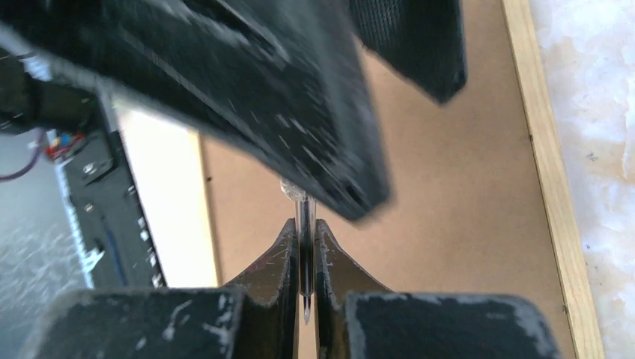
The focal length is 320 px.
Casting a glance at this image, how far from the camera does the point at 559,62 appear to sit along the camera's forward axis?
243 millimetres

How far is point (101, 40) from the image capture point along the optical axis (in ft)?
0.21

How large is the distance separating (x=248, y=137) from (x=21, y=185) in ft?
2.02

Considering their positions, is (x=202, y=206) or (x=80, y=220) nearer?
(x=202, y=206)

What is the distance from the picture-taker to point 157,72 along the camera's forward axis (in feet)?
0.21

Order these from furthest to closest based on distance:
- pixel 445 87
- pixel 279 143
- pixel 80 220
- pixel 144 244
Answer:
1. pixel 80 220
2. pixel 144 244
3. pixel 445 87
4. pixel 279 143

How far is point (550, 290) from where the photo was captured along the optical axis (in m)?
0.24

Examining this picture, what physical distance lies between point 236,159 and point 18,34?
11.27 inches

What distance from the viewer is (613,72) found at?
231 mm

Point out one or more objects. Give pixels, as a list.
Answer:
- thin stick (303,217)

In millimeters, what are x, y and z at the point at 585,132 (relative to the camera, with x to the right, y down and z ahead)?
(199, -36, 237)

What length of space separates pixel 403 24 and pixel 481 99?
0.623 ft

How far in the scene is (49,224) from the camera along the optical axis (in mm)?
468

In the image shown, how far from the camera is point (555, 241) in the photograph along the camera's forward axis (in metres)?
0.23

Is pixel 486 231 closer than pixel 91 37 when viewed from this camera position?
No

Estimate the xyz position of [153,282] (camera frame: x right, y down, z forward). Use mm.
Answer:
(-203, 124, 397)

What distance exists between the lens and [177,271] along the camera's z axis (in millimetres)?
385

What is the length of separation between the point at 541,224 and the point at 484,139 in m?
0.08
